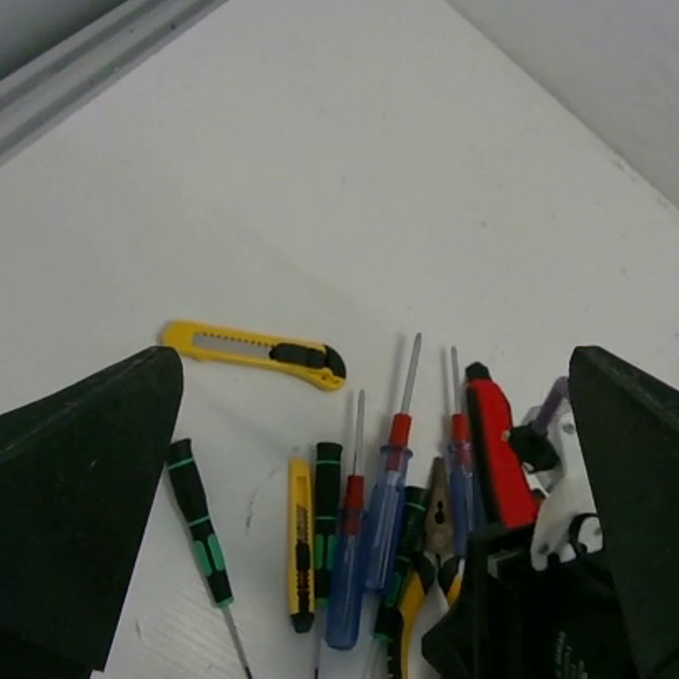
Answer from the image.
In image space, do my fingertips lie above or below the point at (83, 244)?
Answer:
The fingertips appear below the point at (83, 244) in the camera image.
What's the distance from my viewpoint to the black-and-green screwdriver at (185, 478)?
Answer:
Relative to the camera, the black-and-green screwdriver at (185, 478) sits at a depth of 14.7 in.
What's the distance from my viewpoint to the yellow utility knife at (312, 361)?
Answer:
Relative to the camera, the yellow utility knife at (312, 361) sits at a depth of 17.5 in.
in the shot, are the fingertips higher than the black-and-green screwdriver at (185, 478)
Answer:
Yes.
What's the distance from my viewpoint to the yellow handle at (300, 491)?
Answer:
Relative to the camera, the yellow handle at (300, 491) sits at a depth of 16.4 in.
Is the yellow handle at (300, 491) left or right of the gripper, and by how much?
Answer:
The side-to-side move that centers the gripper on the yellow handle at (300, 491) is 2.2 in to the left.
